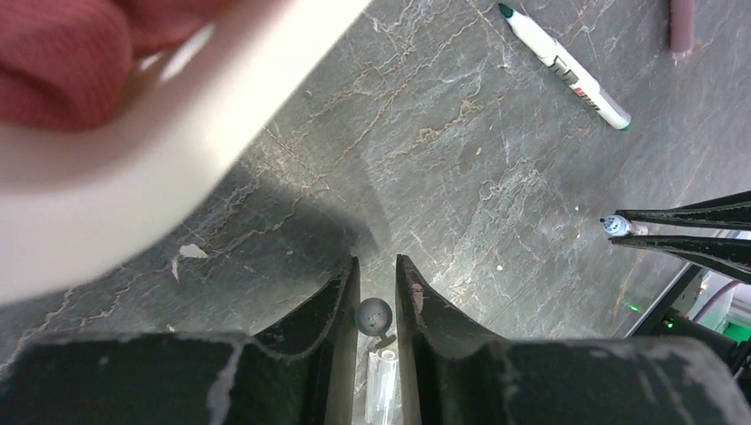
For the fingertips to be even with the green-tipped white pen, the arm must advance 7.9 cm.
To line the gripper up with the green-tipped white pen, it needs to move 7.9 cm to the right.
